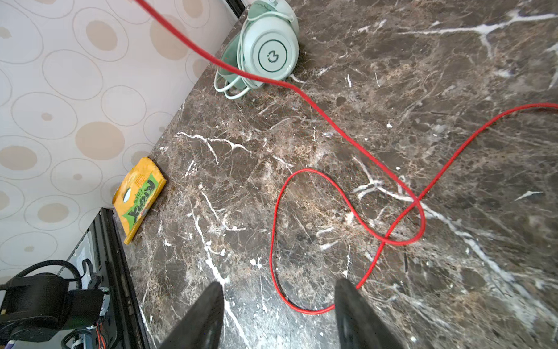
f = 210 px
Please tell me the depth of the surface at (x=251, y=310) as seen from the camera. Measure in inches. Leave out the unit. 10.7
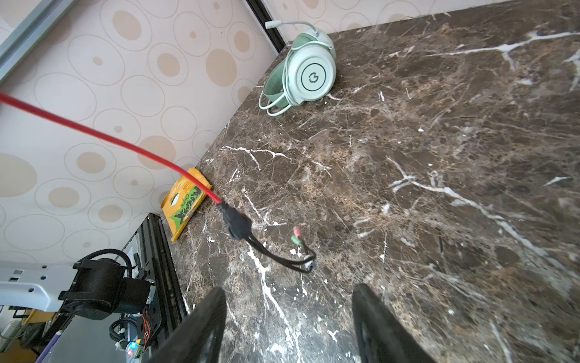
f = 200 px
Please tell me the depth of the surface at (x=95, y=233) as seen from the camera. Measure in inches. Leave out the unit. 24.7
